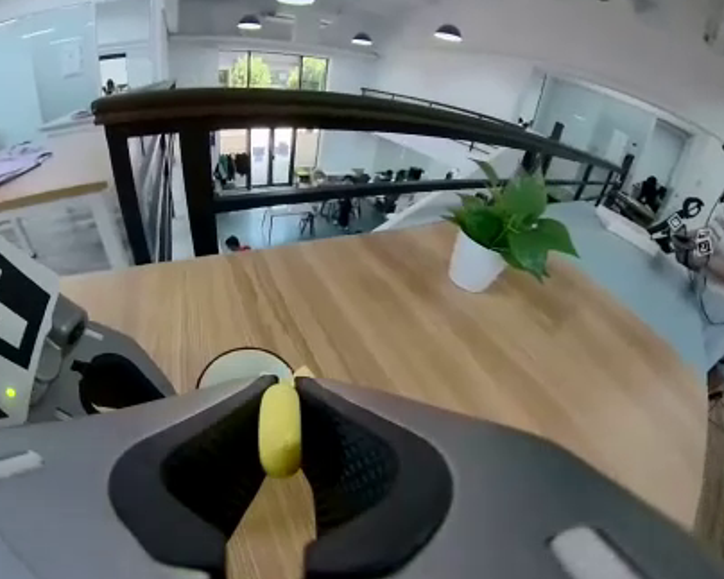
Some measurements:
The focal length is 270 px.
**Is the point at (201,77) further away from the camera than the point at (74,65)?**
Yes

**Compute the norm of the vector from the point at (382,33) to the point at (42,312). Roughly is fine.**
864 cm

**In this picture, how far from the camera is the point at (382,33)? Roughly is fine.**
546 cm

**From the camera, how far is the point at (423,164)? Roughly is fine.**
682 cm

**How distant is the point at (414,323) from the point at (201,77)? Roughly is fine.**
746 cm

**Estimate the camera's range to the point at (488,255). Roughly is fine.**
45 cm

